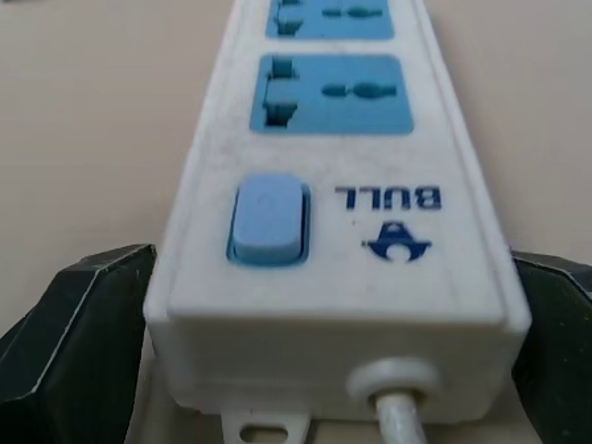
Question: open gripper how much for the blue switch? Say it as you would aloud.
Answer: one centimetre

Question: Estimate how far from the lens the power strip is. Say it as you would aloud.
Answer: eight centimetres

Question: What's the distance to the blue switch from the camera position? Say it as you would aloud.
Answer: eight centimetres

